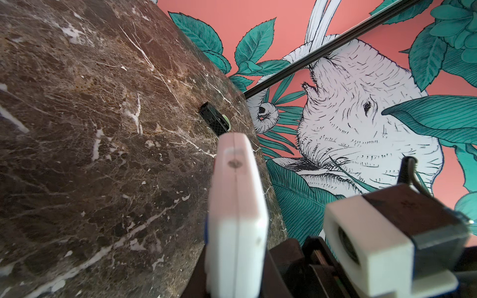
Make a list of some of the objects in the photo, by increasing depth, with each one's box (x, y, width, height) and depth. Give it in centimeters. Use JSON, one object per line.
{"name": "black plastic object", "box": [199, 102, 31, 34], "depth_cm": 43.2}
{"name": "black plastic object", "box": [244, 0, 179, 99], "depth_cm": 69.7}

